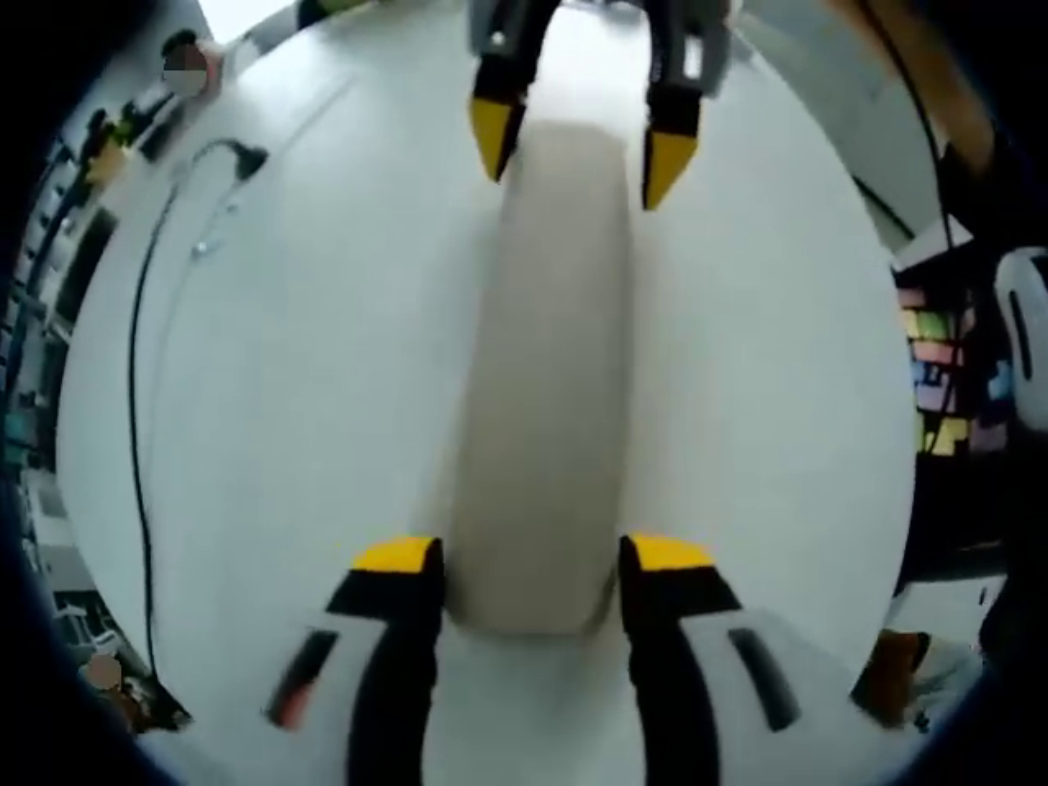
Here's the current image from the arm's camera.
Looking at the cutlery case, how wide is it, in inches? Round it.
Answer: 2 in
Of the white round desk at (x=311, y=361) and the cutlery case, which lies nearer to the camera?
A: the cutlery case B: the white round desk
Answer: A
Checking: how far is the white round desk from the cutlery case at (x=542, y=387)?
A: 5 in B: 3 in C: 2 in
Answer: A
